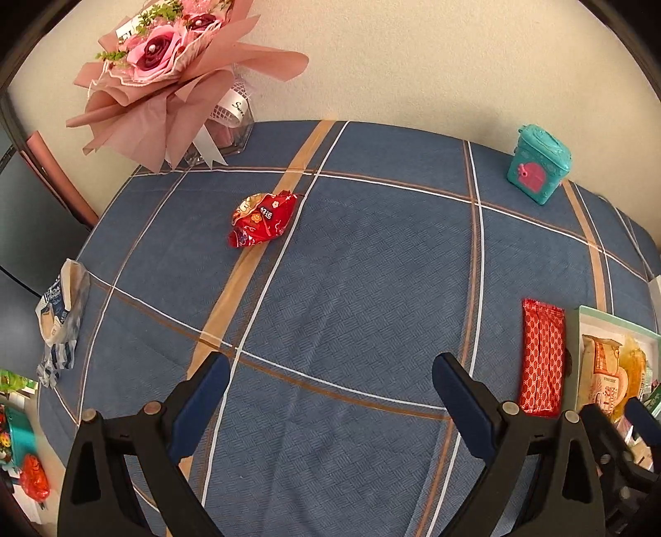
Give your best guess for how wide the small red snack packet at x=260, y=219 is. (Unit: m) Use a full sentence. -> For the small red snack packet at x=260, y=219, the width is 0.058 metres.
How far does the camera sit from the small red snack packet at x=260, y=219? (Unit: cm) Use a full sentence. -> The small red snack packet at x=260, y=219 sits 22.8 centimetres from the camera.
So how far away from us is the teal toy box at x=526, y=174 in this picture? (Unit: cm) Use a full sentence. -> The teal toy box at x=526, y=174 has a depth from the camera of 23.7 centimetres.
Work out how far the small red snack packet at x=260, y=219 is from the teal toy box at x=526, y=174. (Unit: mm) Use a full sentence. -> The distance separating the small red snack packet at x=260, y=219 and the teal toy box at x=526, y=174 is roughly 338 millimetres.
